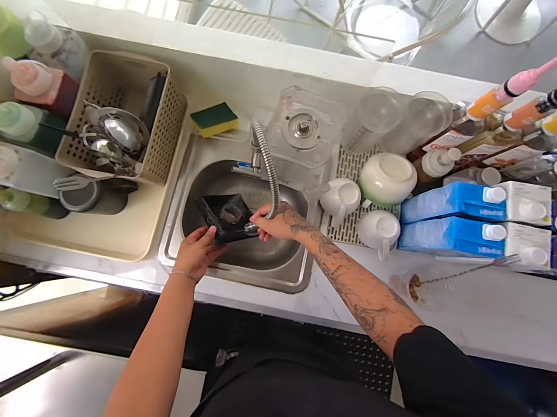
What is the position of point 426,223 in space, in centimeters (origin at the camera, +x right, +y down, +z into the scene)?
(30.3, 3.2, 52.7)

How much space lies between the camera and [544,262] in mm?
417

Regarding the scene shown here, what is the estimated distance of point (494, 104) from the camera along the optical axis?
0.434m

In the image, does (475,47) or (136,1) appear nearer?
(136,1)

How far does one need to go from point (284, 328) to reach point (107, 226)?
0.511 metres

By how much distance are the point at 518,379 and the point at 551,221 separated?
3.368 ft

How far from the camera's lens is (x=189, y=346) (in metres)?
0.665

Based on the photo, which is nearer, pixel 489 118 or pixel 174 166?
pixel 489 118

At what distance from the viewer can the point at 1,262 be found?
1.982ft

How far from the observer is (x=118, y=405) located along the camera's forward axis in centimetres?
32.3

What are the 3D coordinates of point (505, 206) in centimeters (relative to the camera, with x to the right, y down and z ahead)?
(40.0, -0.3, 45.2)

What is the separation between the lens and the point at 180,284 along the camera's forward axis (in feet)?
1.606

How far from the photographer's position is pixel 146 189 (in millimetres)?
633

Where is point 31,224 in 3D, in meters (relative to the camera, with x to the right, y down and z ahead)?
(-0.577, 0.038, 0.601)

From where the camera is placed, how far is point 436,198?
1.670ft

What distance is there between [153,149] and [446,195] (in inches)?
23.52

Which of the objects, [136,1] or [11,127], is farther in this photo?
[136,1]

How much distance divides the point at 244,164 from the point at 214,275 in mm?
295

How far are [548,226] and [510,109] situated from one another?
0.230m

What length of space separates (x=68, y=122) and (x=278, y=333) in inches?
26.35

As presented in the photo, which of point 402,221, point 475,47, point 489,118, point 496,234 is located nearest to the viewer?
point 496,234

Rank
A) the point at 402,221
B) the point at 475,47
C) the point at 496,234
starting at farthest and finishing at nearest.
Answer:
the point at 475,47
the point at 402,221
the point at 496,234

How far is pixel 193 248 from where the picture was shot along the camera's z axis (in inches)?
21.14
